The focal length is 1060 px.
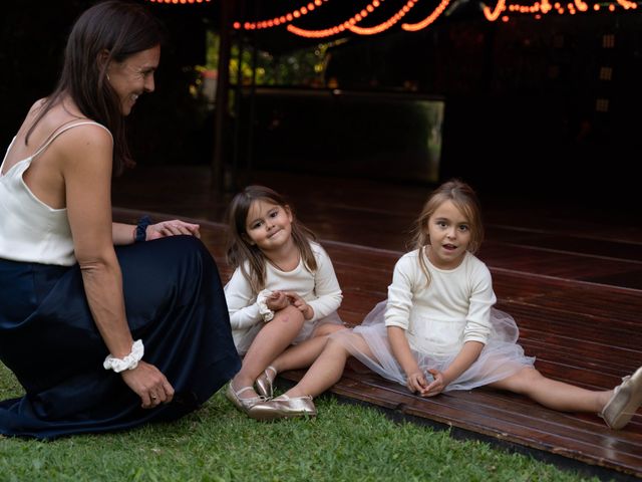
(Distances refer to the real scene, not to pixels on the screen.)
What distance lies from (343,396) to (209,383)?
481mm

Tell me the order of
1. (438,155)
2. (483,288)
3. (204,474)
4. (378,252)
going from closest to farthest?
(204,474) → (483,288) → (378,252) → (438,155)

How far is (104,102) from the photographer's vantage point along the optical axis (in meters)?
2.96

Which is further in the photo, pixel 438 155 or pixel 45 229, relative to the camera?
pixel 438 155

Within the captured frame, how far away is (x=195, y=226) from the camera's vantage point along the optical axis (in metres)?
3.26

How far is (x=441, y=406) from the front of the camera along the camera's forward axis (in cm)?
322

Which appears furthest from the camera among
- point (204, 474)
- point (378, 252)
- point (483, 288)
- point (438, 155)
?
point (438, 155)

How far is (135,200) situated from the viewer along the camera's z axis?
8.95 m

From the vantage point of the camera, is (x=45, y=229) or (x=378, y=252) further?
(x=378, y=252)

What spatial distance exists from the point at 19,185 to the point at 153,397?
700 millimetres

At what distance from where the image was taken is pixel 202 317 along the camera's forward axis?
123 inches

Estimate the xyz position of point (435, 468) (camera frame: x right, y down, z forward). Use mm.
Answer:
(303, 599, 2803)

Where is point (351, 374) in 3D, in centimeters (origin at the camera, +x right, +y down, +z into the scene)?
(10, 45, 363)

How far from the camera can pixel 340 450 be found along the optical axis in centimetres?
292

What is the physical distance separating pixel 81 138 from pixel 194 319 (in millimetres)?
622

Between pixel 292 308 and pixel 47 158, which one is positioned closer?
pixel 47 158

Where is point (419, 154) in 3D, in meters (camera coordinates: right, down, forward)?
(1.09, -0.95, 11.69)

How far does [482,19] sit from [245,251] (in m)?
8.48

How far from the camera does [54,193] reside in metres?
2.95

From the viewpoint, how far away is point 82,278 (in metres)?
2.97

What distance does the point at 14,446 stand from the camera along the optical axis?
9.61 ft

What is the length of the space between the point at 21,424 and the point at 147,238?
65cm

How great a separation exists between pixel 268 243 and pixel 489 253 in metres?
3.18
